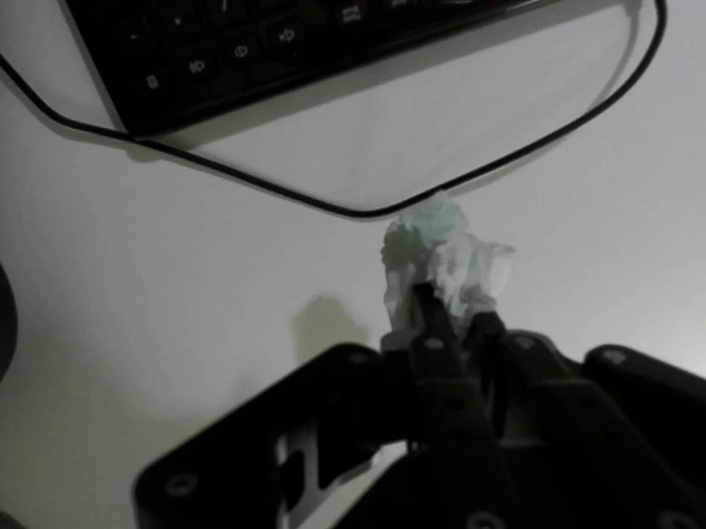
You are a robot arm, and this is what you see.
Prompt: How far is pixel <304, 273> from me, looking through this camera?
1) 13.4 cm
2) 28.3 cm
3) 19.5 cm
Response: 2)

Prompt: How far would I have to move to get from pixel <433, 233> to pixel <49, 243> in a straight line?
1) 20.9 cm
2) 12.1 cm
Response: 1)

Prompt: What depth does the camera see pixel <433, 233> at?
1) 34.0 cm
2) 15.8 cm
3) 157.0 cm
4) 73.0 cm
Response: 2)

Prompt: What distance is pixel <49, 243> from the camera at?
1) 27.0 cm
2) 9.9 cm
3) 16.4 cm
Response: 1)

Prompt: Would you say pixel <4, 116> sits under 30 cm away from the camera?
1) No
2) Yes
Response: 2)

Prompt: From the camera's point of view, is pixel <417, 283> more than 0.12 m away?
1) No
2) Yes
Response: 2)

